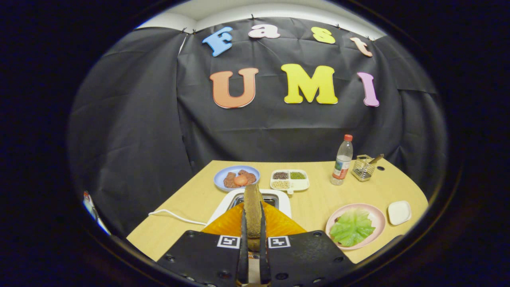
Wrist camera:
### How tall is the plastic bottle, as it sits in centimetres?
It stands 24.0 cm high.

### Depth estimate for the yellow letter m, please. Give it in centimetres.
The depth is 65.1 cm.

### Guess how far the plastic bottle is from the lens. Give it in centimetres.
Roughly 41.7 cm.

